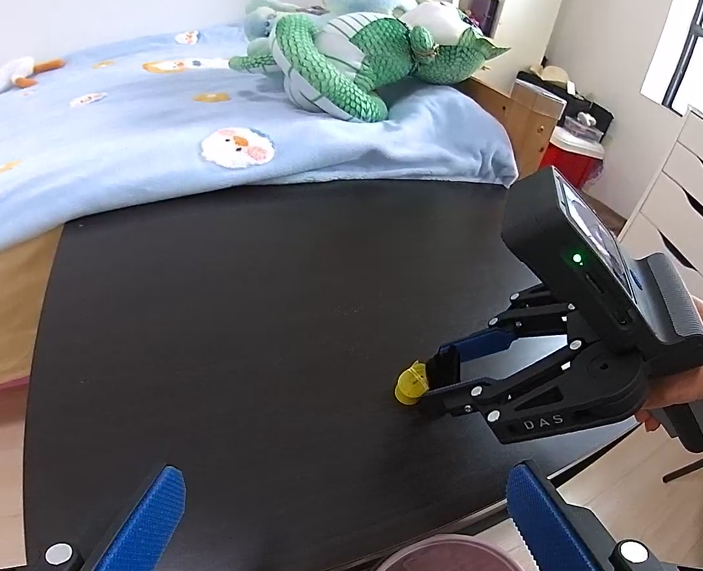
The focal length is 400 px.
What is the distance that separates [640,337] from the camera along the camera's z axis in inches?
5.55

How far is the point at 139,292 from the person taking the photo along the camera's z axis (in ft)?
0.97

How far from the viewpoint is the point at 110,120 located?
52.9 centimetres

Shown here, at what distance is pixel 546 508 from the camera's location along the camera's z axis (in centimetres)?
7.6

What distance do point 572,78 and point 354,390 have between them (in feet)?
6.37

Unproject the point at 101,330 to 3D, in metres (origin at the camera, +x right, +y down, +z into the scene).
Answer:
(-0.188, 0.026, 0.261)

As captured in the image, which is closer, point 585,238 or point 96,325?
point 585,238

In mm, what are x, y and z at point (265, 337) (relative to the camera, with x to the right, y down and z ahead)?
(-61, 37, 280)

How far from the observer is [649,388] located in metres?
0.15

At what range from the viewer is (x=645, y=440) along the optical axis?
28.41 inches

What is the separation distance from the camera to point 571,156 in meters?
1.45

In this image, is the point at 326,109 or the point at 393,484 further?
the point at 326,109

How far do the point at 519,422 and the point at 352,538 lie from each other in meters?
0.11

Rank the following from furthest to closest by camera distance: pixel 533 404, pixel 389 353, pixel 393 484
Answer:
pixel 389 353 → pixel 393 484 → pixel 533 404

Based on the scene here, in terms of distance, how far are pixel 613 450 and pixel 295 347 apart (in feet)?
2.63

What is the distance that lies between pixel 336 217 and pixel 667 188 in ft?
3.17

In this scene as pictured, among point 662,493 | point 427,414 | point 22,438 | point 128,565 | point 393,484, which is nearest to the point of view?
point 128,565

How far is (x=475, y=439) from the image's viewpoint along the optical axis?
24.4cm

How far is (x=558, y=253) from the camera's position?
0.472 ft

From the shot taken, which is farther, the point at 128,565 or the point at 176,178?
the point at 176,178

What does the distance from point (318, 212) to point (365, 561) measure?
33.0cm

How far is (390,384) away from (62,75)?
49.68 inches

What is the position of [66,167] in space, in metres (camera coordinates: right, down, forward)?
(-0.320, -0.152, 0.362)
